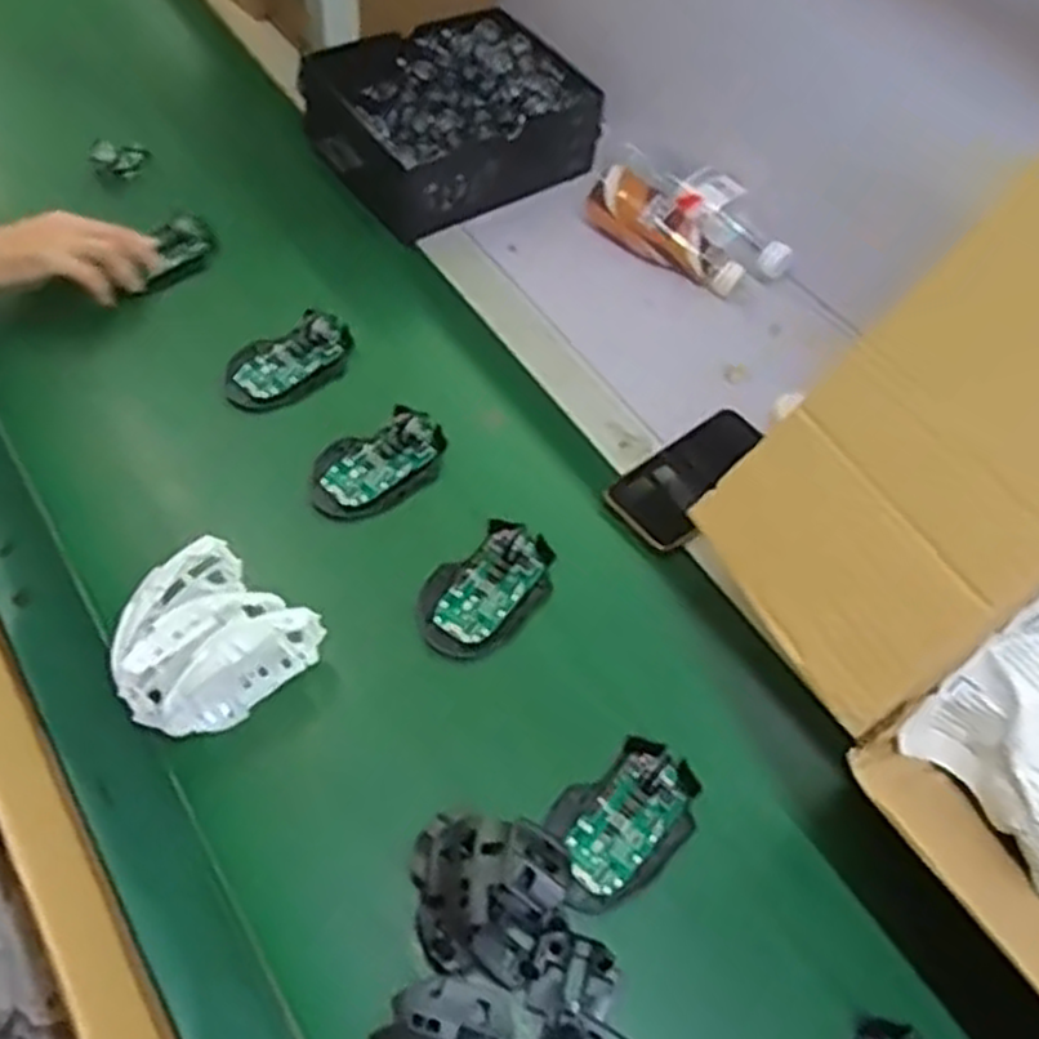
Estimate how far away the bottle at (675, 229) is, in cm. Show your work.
Edges: (587, 195), (744, 272)
Real size ≈ 16.6 cm
Apparent size = √((744 − 587)² + (272 − 195)²) = 175 px
Focal length ≈ 970 px
Depth = focal length × real size / apparent size = 970 × 16.6 / 175 = 92.0 cm
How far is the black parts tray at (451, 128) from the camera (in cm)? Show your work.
Edges: (327, 164), (571, 65)
Real size ≈ 26.2 cm
Apparent size = √((571 − 327)² + (164 − 65)²) = 263 px
Depth = focal length × real size / apparent size = 970 × 26.2 / 263 = 96.6 cm
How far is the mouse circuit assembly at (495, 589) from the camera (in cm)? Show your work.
Edges: (430, 648), (543, 536)
Real size ≈ 11.7 cm
Apparent size = √((543 − 430)² + (648 − 536)²) = 159 px
Depth = focal length × real size / apparent size = 970 × 11.7 / 159 = 71.4 cm
